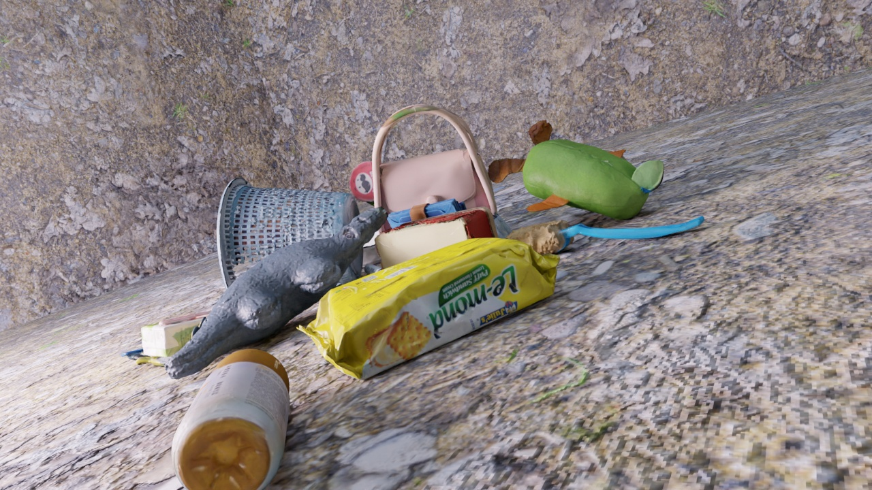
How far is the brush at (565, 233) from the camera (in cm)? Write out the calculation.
Opposite edges: (526, 243), (704, 217)
Real size parallel to the image plane ~ 22.3 cm
Apparent size = sqrt((704 - 526)**2 + (243 - 217)**2) = 180 px
Focal length ~ 630 px
Distance from the camera = focal length * real size / apparent size = 630 * 22.3 / 180 = 78.0 cm
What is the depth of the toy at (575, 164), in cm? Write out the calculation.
Opposite edges: (494, 160), (640, 211)
Real size parallel to the image plane ~ 23.1 cm
Apparent size = sqrt((640 - 494)**2 + (211 - 160)**2) = 155 px
Distance from the camera = focal length * real size / apparent size = 630 * 23.1 / 155 = 93.9 cm
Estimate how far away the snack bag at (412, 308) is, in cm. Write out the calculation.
Opposite edges: (324, 358), (557, 255)
Real size parallel to the image plane ~ 26.4 cm
Apparent size = sqrt((557 - 324)**2 + (358 - 255)**2) = 255 px
Distance from the camera = focal length * real size / apparent size = 630 * 26.4 / 255 = 65.2 cm
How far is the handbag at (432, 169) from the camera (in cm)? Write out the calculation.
Opposite edges: (372, 181), (491, 181)
Real size parallel to the image plane ~ 18.5 cm
Apparent size = 491 - 372 = 119 px
Distance from the camera = focal length * real size / apparent size = 630 * 18.5 / 119 = 97.9 cm
